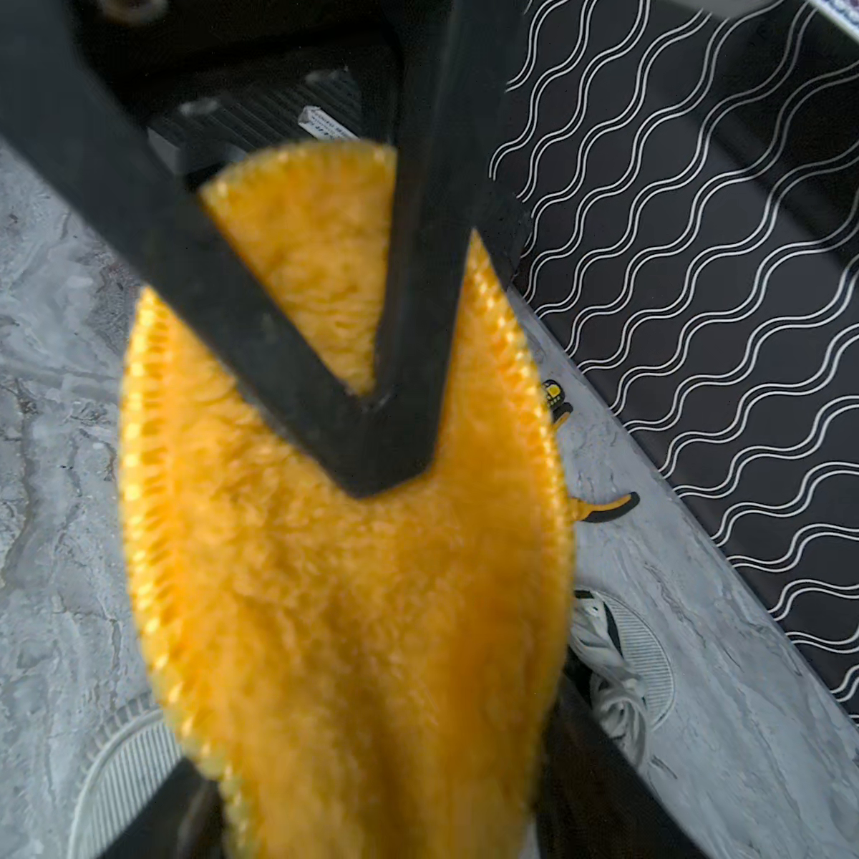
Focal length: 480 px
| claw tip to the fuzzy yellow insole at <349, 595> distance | 3 cm. |
